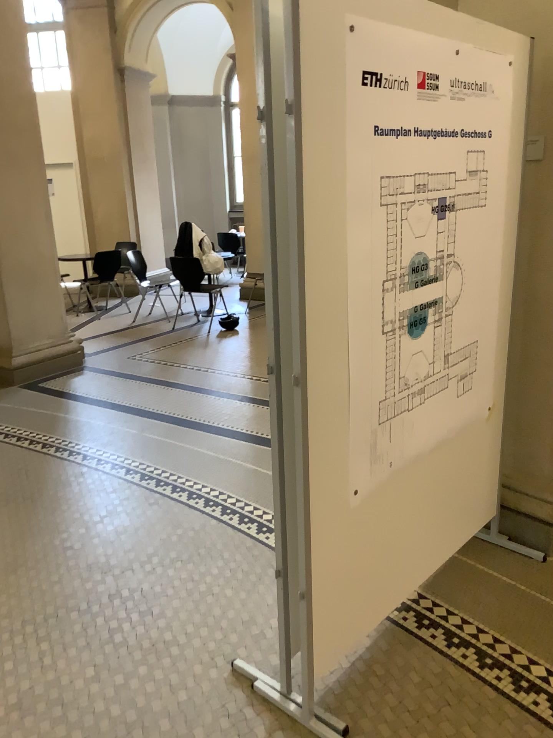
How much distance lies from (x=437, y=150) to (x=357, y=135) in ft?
1.30

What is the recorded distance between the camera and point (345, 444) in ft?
5.46

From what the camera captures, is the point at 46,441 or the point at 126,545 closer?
the point at 126,545

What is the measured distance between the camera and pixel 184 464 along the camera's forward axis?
348cm

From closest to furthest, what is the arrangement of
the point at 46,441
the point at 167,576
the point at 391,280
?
1. the point at 391,280
2. the point at 167,576
3. the point at 46,441

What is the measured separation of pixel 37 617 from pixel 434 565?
4.86ft

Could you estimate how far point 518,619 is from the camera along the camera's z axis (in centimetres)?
215

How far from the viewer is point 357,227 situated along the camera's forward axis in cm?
153

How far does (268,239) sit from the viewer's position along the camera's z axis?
59.4 inches

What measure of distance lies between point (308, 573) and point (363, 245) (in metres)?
0.87

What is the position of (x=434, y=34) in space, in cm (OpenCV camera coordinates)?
(42, -89, 165)

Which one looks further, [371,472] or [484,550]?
[484,550]

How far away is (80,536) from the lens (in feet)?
9.13

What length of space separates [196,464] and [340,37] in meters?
2.54

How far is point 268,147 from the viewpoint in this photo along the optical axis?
1.42 m

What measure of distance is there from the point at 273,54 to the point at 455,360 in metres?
1.16

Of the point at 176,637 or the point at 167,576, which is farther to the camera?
the point at 167,576

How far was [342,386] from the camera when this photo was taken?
1610 millimetres

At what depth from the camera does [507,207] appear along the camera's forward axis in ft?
7.18

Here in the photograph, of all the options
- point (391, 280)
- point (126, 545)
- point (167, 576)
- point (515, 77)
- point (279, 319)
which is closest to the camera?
point (279, 319)

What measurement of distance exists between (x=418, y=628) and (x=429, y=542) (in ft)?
0.96

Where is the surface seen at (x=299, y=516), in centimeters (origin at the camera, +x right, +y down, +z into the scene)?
(6, 38, 158)

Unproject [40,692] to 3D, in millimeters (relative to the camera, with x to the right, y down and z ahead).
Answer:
(-745, 1020, 1930)
